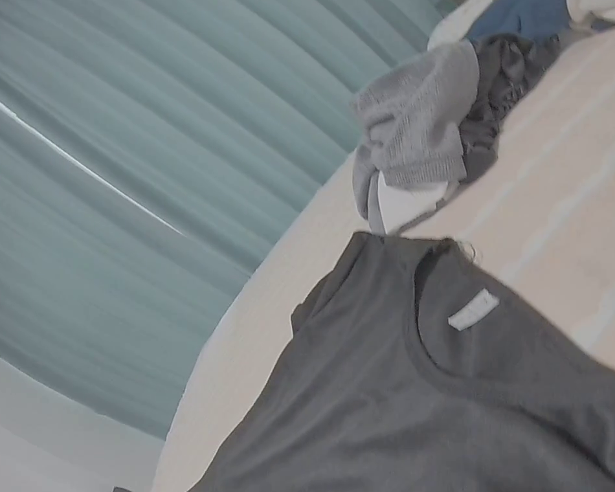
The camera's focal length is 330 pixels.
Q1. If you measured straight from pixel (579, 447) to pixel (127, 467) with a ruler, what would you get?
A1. Approximately 2828 millimetres.

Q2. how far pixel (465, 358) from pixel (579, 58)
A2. Approximately 395 millimetres.

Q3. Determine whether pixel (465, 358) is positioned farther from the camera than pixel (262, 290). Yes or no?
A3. No.

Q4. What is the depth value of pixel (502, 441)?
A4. Approximately 112 millimetres.

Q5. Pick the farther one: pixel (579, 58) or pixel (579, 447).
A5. Pixel (579, 58).

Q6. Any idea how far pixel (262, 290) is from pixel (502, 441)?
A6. Approximately 910 millimetres.

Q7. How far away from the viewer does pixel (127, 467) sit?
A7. Approximately 2061 millimetres.

